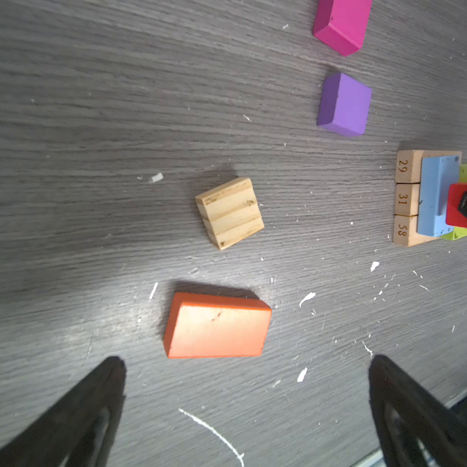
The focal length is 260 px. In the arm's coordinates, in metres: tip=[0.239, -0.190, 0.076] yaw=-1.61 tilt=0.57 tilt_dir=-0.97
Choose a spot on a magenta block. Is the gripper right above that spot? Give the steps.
Magenta block: at (341, 18)
Where the gripper would land: (194, 310)
Error right in the image ≈ 0.092 m
Error up in the image ≈ 0.156 m
Image right, in the arm's axes = (cos(yaw), sin(yaw)) = (cos(-1.61), sin(-1.61)) = (-0.039, -0.999)
Image up, in the arm's axes = (-sin(yaw), cos(yaw)) = (0.999, -0.039)
Move = error right × image right + error up × image up = 0.092 × (-0.039, -0.999) + 0.156 × (0.999, -0.039) = (0.152, -0.098) m
New position = tip + move = (0.239, -0.190) + (0.152, -0.098) = (0.391, -0.288) m
Distance to move = √(0.152² + (-0.098)²) = 0.181 m
Lined up (within 0.02 m)? 0.181 ≥ 0.02, so no
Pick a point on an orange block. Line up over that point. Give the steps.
Orange block: at (215, 326)
Where the gripper would land: (194, 310)
Error right in the image ≈ 0.011 m
Error up in the image ≈ -0.012 m
Image right, in the arm's axes = (cos(yaw), sin(yaw)) = (cos(-1.61), sin(-1.61)) = (-0.039, -0.999)
Image up, in the arm's axes = (-sin(yaw), cos(yaw)) = (0.999, -0.039)
Move = error right × image right + error up × image up = 0.011 × (-0.039, -0.999) + (-0.012) × (0.999, -0.039) = (-0.012, -0.011) m
New position = tip + move = (0.239, -0.190) + (-0.012, -0.011) = (0.227, -0.201) m
Distance to move = √((-0.012)² + (-0.011)²) = 0.016 m
Lined up before moving (within 0.02 m)? 0.016 < 0.02, so yes
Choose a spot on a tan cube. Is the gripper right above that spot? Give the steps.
Tan cube: at (227, 205)
Where the gripper would land: (194, 310)
Error right in the image ≈ 0.019 m
Error up in the image ≈ 0.054 m
Image right, in the arm's axes = (cos(yaw), sin(yaw)) = (cos(-1.61), sin(-1.61)) = (-0.039, -0.999)
Image up, in the arm's axes = (-sin(yaw), cos(yaw)) = (0.999, -0.039)
Move = error right × image right + error up × image up = 0.019 × (-0.039, -0.999) + 0.054 × (0.999, -0.039) = (0.053, -0.021) m
New position = tip + move = (0.239, -0.190) + (0.053, -0.021) = (0.292, -0.211) m
Distance to move = √(0.053² + (-0.021)²) = 0.057 m
Lined up (within 0.02 m)? 0.057 ≥ 0.02, so no
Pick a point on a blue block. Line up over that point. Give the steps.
Blue block: at (440, 169)
Where the gripper would land: (194, 310)
Error right in the image ≈ 0.192 m
Error up in the image ≈ 0.075 m
Image right, in the arm's axes = (cos(yaw), sin(yaw)) = (cos(-1.61), sin(-1.61)) = (-0.039, -0.999)
Image up, in the arm's axes = (-sin(yaw), cos(yaw)) = (0.999, -0.039)
Move = error right × image right + error up × image up = 0.192 × (-0.039, -0.999) + 0.075 × (0.999, -0.039) = (0.067, -0.195) m
New position = tip + move = (0.239, -0.190) + (0.067, -0.195) = (0.306, -0.385) m
Distance to move = √(0.067² + (-0.195)²) = 0.206 m
Lined up before moving (within 0.02 m)? 0.206 ≥ 0.02, so no
